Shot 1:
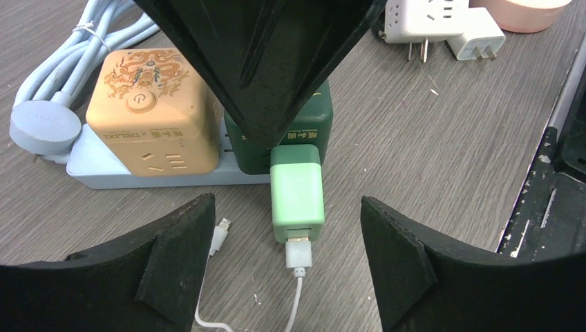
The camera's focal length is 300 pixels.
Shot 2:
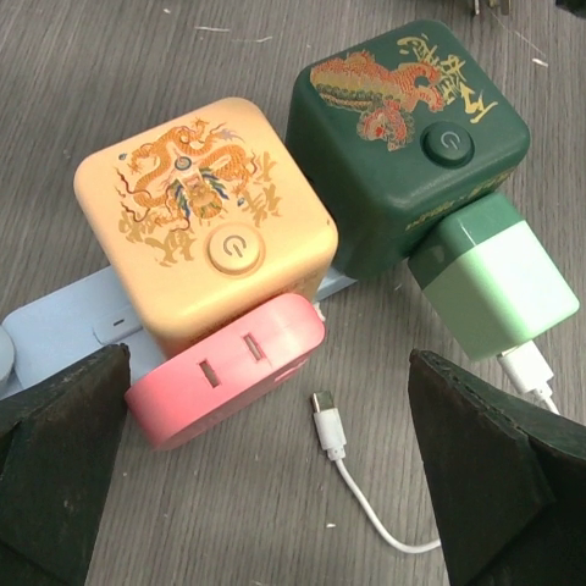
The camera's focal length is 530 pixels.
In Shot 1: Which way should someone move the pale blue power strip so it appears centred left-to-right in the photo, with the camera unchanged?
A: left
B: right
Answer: B
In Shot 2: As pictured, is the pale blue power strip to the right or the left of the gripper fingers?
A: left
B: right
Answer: A
